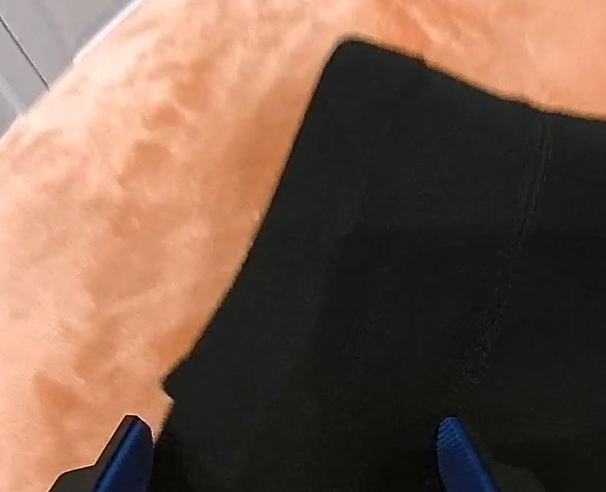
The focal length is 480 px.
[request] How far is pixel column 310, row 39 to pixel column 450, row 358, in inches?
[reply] About 6.9 in, straight-line.
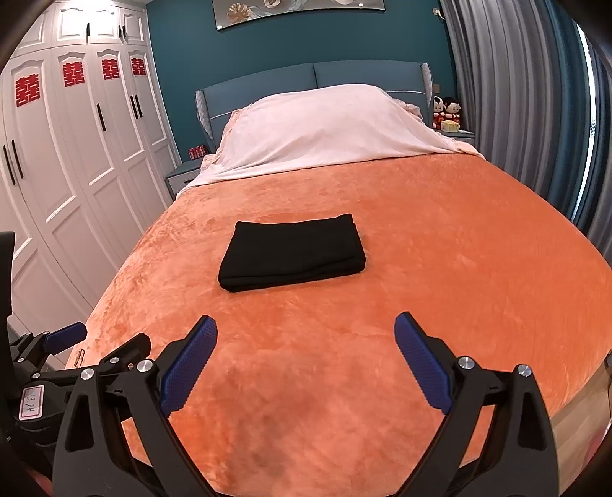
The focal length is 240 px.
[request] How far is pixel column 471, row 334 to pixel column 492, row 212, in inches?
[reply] About 18.2 in, straight-line.
